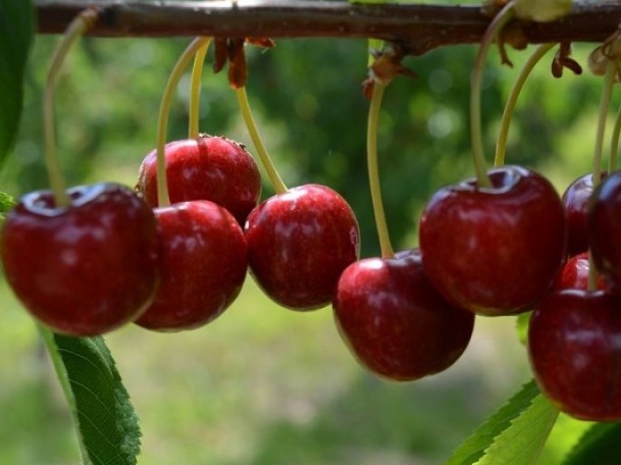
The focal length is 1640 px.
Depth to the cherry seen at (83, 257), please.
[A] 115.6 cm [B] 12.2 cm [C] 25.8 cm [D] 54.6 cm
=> [C]
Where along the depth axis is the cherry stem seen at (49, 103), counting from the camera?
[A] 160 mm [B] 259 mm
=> [B]
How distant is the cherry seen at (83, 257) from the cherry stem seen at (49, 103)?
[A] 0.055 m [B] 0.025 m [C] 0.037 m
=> [B]
